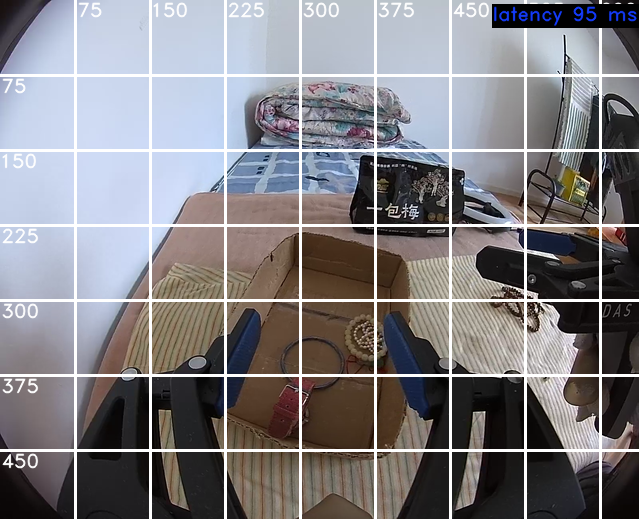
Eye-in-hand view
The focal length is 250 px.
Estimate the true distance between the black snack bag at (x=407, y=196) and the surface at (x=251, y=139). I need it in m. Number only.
0.970
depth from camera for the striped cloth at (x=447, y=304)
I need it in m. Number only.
0.338
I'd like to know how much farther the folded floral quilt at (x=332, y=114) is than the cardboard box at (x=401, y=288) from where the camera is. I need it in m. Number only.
0.722
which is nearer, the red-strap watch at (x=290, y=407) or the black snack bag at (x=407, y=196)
red-strap watch
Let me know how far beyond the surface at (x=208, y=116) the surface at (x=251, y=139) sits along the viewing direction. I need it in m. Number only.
0.536
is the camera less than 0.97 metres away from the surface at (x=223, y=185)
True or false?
True
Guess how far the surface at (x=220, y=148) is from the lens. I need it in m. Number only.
0.731
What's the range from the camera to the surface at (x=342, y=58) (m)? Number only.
1.195
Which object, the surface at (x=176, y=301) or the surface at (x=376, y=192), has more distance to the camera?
surface at (x=376, y=192)
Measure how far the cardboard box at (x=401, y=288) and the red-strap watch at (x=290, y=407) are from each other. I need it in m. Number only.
0.201
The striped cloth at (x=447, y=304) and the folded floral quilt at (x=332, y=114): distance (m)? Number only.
1.004
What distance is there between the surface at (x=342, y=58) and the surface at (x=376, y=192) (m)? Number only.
1.333
